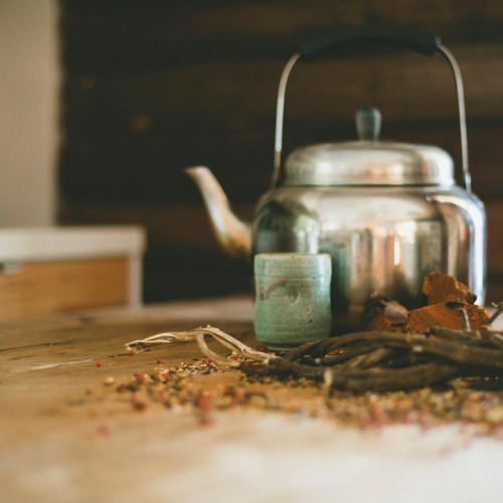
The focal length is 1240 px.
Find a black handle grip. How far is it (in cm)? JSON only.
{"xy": [373, 36], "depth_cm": 120.3}
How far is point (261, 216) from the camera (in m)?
1.166
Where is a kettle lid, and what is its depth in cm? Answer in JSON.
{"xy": [369, 160], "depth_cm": 113.1}
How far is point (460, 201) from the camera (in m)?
1.146
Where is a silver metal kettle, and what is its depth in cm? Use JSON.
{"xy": [365, 201], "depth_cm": 111.5}
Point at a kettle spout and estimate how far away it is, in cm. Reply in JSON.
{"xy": [221, 214], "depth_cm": 122.8}
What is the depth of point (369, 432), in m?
0.813
